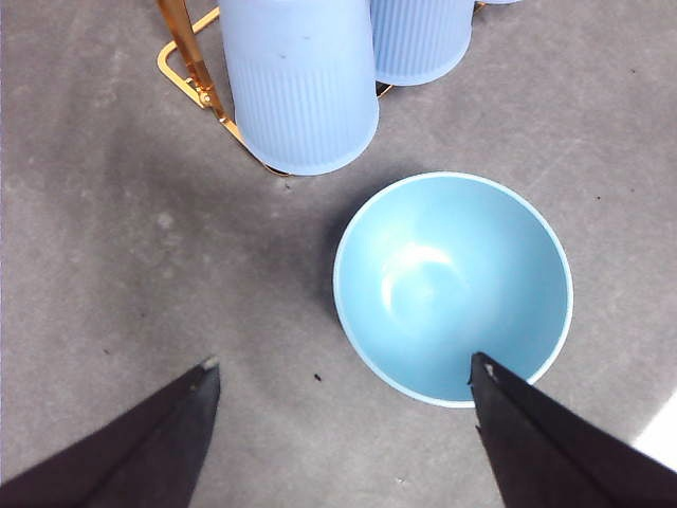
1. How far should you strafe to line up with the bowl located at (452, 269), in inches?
Right 2.6 inches.
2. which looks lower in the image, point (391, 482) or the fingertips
Point (391, 482).
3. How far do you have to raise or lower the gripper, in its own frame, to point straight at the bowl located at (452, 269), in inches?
Down 1.7 inches.
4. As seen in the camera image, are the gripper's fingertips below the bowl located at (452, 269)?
Yes.
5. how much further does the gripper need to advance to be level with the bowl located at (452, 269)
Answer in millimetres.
175 millimetres.
